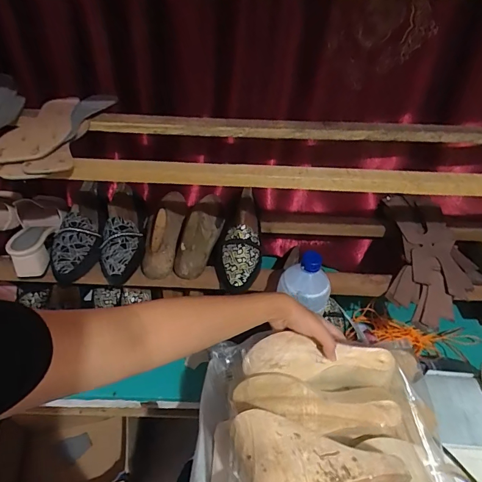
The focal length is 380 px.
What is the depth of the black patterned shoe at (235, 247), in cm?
72.0
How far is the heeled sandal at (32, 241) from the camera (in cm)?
70.8
